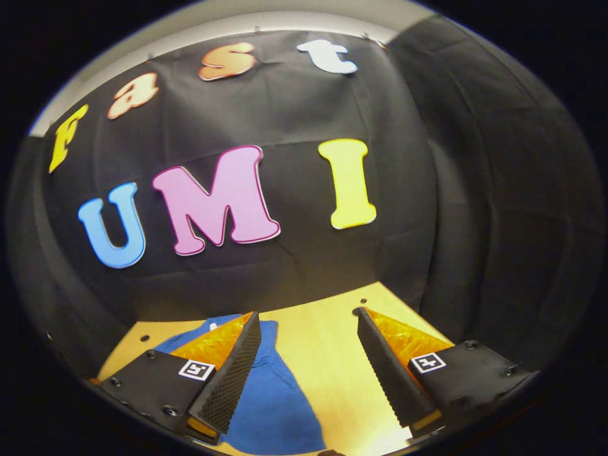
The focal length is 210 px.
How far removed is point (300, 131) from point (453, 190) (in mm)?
612

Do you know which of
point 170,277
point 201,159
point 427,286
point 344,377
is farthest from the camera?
point 427,286

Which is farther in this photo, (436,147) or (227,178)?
(436,147)

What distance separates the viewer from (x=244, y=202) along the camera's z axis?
562mm

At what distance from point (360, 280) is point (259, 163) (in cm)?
58.4

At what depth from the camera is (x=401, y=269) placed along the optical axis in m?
0.759

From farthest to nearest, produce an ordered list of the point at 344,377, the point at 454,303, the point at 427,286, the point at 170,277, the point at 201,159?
the point at 427,286, the point at 454,303, the point at 170,277, the point at 201,159, the point at 344,377

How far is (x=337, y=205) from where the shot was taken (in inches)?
24.62

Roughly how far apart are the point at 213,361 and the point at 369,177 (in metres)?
0.671

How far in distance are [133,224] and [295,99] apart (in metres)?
0.706

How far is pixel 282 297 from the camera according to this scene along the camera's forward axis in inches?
27.03

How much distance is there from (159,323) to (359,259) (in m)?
0.891

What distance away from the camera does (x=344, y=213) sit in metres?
0.636

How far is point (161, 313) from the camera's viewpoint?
24.11 inches

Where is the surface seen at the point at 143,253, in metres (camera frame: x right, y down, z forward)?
(-0.552, 0.093, 0.529)

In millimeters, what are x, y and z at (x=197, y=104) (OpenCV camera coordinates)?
(-334, -446, 460)

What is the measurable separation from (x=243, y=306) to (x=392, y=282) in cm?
61.2

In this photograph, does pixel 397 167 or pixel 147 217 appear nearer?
pixel 147 217

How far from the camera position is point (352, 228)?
65.7 centimetres

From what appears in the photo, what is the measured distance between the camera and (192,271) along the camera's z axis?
0.590m

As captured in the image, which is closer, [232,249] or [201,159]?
[201,159]

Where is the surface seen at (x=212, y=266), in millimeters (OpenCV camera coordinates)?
(-297, 140, 600)

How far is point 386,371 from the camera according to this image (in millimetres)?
70
